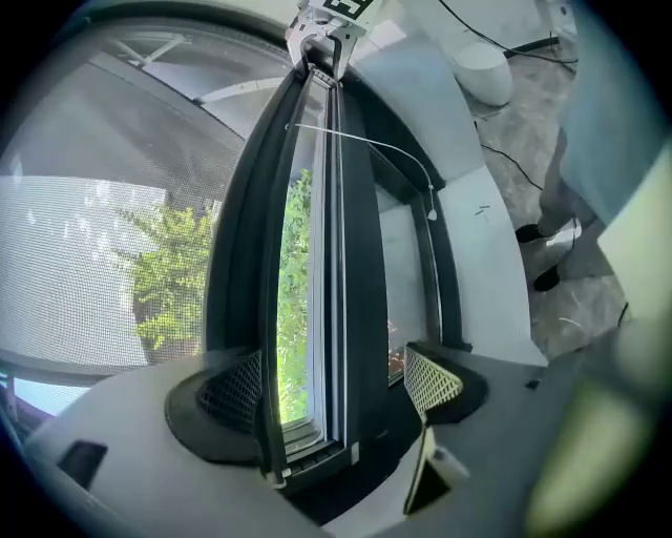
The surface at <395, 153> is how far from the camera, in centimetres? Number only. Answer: 51.6
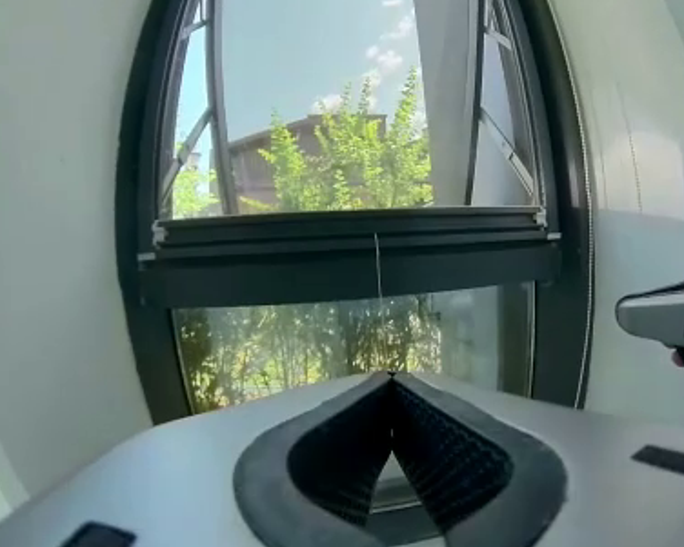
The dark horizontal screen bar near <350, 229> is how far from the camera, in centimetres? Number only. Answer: 40.3
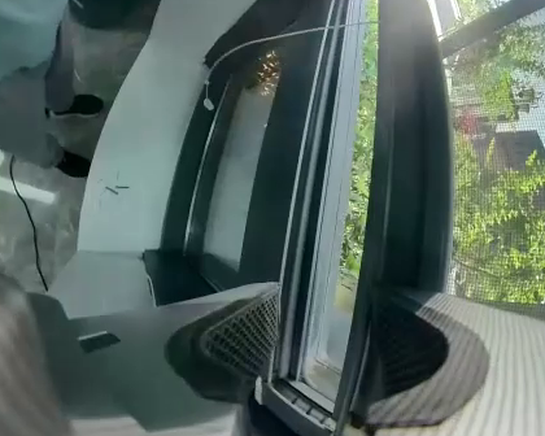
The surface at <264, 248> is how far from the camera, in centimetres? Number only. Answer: 20.3
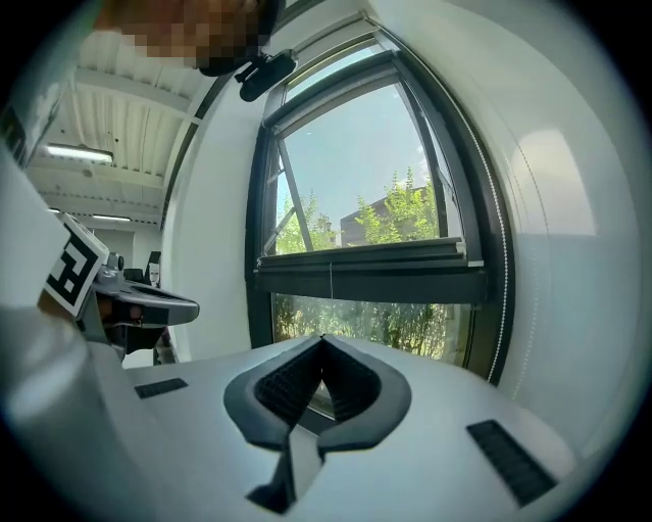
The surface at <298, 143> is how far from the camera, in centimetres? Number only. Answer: 70.9
